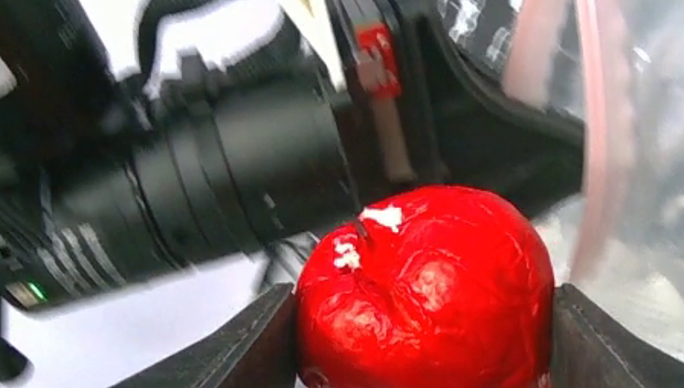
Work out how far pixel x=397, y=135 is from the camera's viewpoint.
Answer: 18.4 cm
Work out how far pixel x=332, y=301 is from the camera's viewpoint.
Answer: 12.9 cm
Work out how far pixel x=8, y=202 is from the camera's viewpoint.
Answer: 18.1 cm
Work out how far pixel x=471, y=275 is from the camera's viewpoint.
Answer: 12.2 cm
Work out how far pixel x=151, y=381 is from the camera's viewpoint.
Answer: 9.4 cm
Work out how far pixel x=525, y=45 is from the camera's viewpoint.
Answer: 20.8 cm
